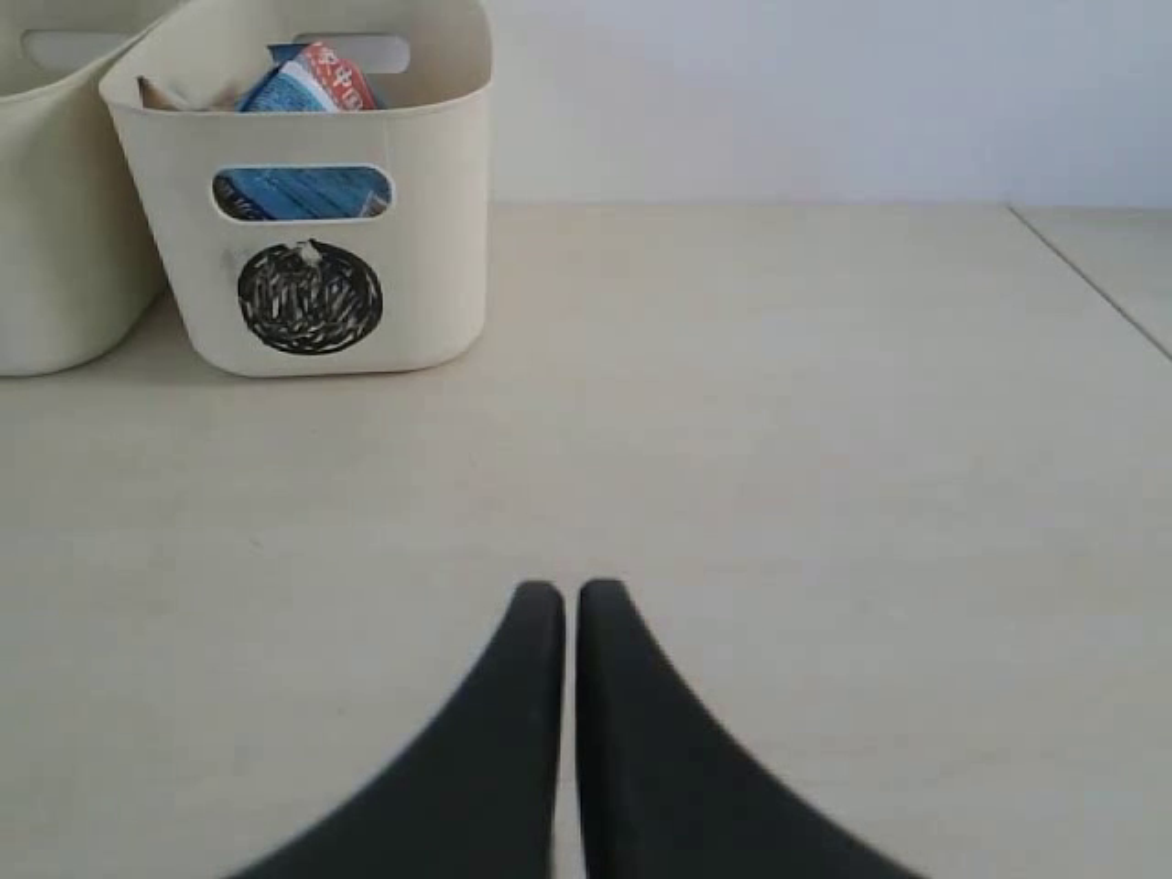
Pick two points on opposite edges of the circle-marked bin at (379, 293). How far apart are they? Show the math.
True size ~ 15.8 cm
Edge pixels: (140, 188), (488, 188)
Size in the image = 488 - 140 = 348 px
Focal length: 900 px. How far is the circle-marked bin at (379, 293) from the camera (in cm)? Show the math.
Distance = focal length * true size / size in the image = 900 * 15.8 / 348 = 40.9 cm
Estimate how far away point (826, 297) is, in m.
0.556
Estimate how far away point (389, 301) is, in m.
0.445
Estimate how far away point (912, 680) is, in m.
0.324
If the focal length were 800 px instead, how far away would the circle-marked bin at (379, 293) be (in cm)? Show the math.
Distance = focal length * true size / size in the image = 800 * 15.8 / 348 = 36.3 cm
